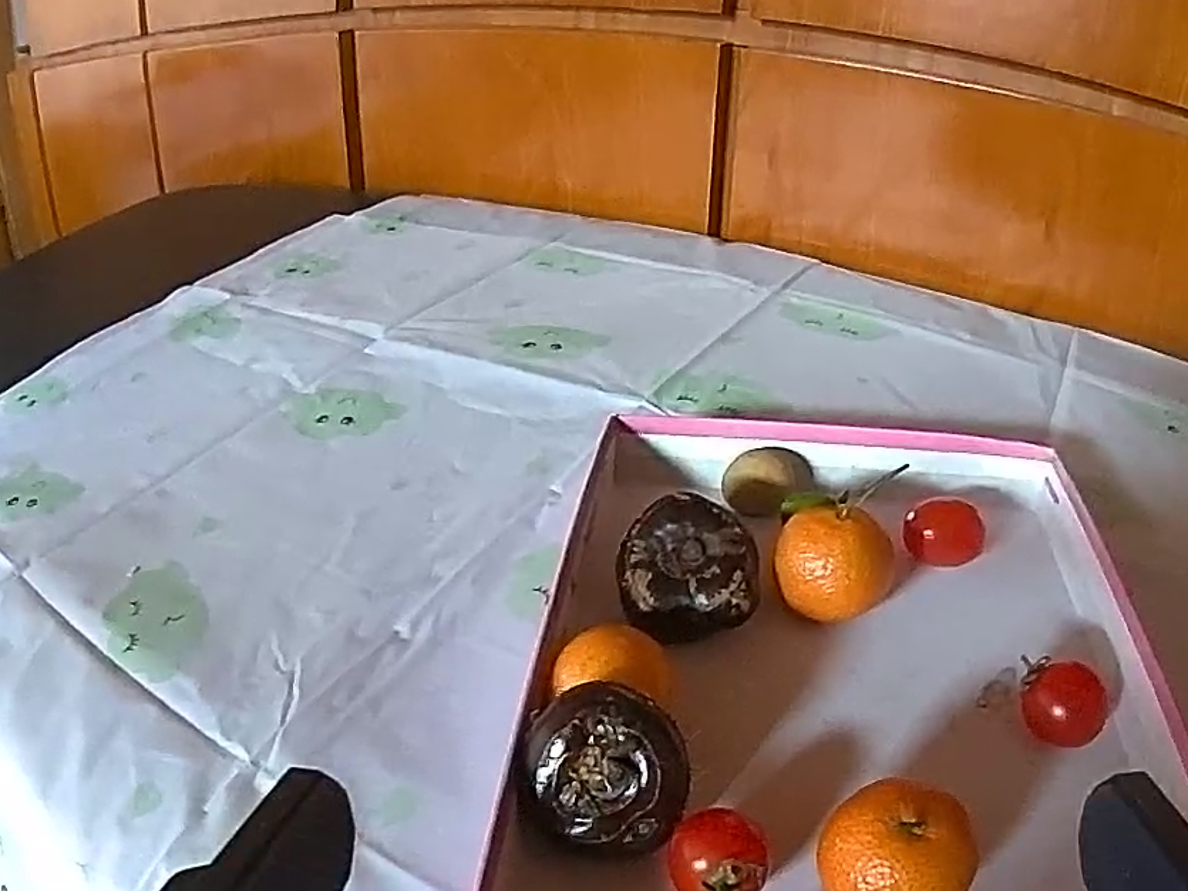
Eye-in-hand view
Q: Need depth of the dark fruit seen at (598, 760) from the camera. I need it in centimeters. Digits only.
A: 20.8
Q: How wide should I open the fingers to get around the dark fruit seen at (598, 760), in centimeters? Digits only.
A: 4.4
